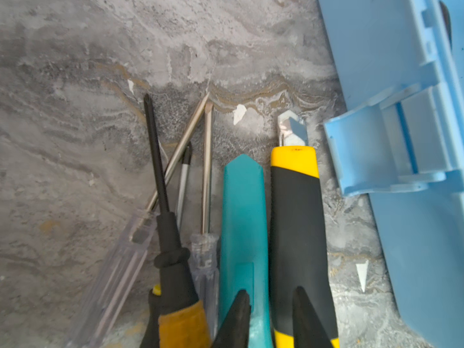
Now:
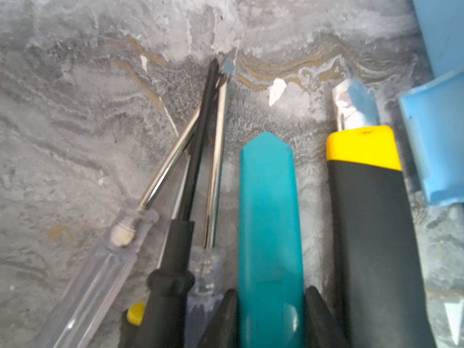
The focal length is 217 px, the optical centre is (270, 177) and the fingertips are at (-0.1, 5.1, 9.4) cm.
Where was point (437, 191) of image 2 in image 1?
[348, 187]
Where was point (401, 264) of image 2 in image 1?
[313, 240]
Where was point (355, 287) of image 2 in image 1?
[281, 256]
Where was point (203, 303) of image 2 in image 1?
[205, 273]
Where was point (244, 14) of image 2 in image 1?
[214, 54]
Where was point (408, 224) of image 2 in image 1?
[320, 213]
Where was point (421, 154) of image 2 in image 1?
[338, 163]
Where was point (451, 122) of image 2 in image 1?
[353, 142]
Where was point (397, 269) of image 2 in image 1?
[310, 244]
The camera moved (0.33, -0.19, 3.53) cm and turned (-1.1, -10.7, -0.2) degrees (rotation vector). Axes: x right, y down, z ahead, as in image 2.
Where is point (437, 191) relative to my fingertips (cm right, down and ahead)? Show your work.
Same point in image 1: (348, 187)
Lens distortion: small
Corrected for the turn = (348, 187) rotated by (1.1, 10.7, 0.2) degrees = (398, 184)
Parallax in x = 398 - 437 = -39 px
Pixels from centre = 398 - 270 = 128 px
Depth = (focal length · move right - pixels from centre · move ahead) / parallax = (217 · 0.33 - 128 · 3.53) / (-39) = (71.61 - 451.84) / (-39) = -380.23 / (-39) = 9.7 cm
Right of the camera = (x - centre x) · depth / focal length = (437 - 270) · 9.7 / 217 = 7.5 cm
Down from the camera = (y - centre y) · depth / focal length = (191 - 177) · 9.7 / 217 = 0.6 cm
From the fingertips = (right, down, depth) - fingertips = (7.5, 0.6, 9.7) - (-0.1, 5.1, 9.4) = (7.6, -4.5, 0.3) cm
Between the fingers? no
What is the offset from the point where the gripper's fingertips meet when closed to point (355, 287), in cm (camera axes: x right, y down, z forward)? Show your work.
Same point in image 1: (281, 256)
Lens distortion: small
Corrected for the turn = (281, 256) rotated by (1.1, 10.7, 0.2) degrees = (322, 253)
Parallax in y = 253 - 287 = -34 px
Pixels from centre = 253 - 177 = 76 px
Depth = (focal length · move down - pixels from centre · move ahead) / parallax = (217 · (-0.19) - 76 · 3.53) / (-34) = (-41.23 - 268.28) / (-34) = -309.51 / (-34) = 9.1 cm
Right of the camera ≈ 3.6 cm
Down from the camera ≈ 4.3 cm
From the fingertips = (right, down, depth) - fingertips = (3.6, 4.3, 9.1) - (-0.1, 5.1, 9.4) = (3.7, -0.8, -0.3) cm
Between the fingers? maybe
